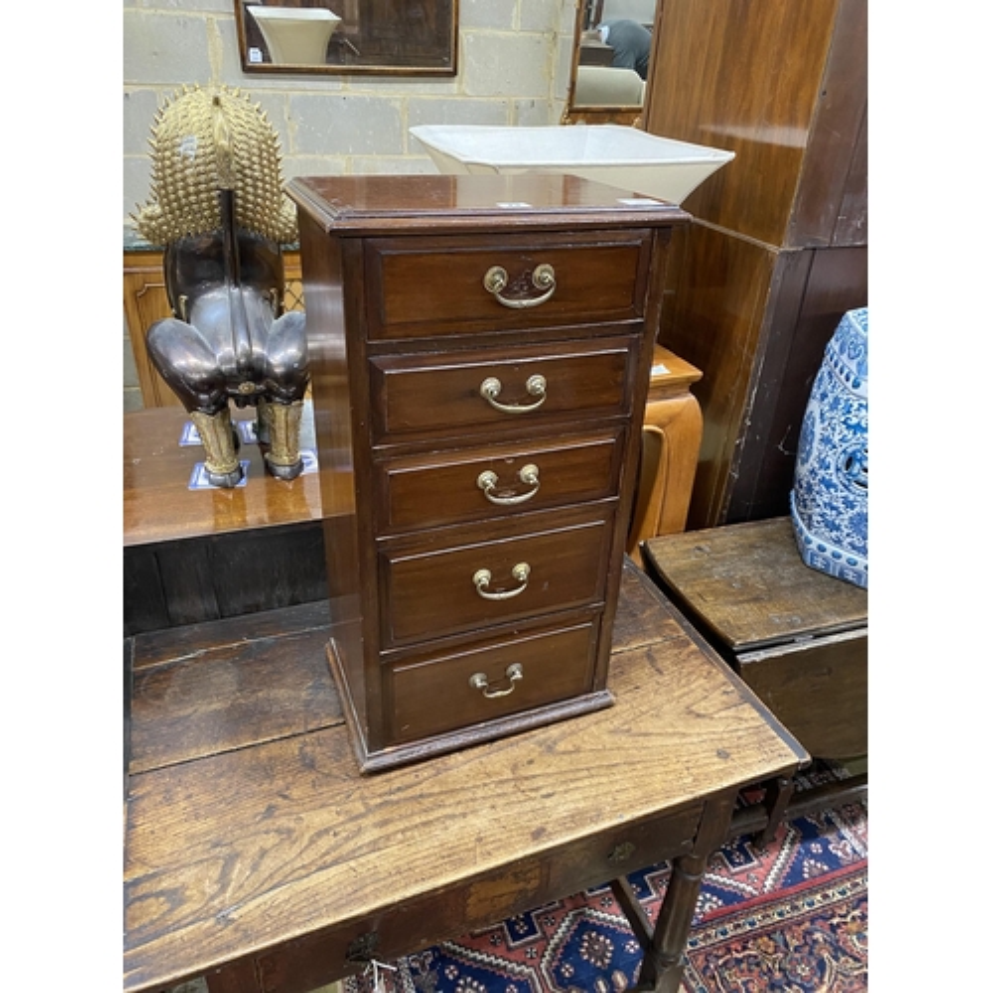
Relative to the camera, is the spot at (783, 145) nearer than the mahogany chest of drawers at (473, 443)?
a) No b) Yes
a) No
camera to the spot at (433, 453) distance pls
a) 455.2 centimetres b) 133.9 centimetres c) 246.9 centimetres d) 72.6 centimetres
b) 133.9 centimetres
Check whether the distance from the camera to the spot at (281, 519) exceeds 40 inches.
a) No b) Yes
b) Yes
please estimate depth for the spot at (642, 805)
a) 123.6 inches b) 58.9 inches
b) 58.9 inches
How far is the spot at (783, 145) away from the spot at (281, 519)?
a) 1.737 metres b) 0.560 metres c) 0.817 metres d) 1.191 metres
d) 1.191 metres
